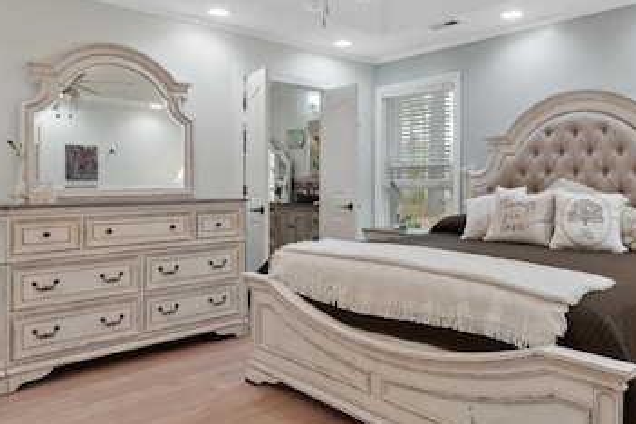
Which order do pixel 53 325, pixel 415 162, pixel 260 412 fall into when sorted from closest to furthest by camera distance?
pixel 260 412, pixel 53 325, pixel 415 162

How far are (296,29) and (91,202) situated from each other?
213 cm

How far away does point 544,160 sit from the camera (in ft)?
11.8

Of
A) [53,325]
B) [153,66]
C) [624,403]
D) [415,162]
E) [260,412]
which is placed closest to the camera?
[624,403]

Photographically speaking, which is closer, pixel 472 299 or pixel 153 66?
pixel 472 299

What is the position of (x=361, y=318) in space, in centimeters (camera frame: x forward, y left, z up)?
(228, -21, -47)

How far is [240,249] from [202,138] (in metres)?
0.98

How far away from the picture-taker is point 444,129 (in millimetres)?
4613

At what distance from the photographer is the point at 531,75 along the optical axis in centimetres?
389

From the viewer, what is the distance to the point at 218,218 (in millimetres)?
3788

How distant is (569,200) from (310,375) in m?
1.80

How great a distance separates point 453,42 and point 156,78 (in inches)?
101

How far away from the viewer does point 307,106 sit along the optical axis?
6.20m

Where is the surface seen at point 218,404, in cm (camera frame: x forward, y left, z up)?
(273, 49, -98)

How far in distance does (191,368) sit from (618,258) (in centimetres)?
256

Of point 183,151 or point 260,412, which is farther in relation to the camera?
point 183,151

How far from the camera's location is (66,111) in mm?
3549

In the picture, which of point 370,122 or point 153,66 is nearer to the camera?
point 153,66

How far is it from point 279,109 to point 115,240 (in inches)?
133

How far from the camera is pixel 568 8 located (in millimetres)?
3507

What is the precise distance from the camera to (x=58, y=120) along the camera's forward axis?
11.6 feet

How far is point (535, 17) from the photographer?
372 cm

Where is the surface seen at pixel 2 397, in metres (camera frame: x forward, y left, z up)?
(2.97, 1.67, -0.98)
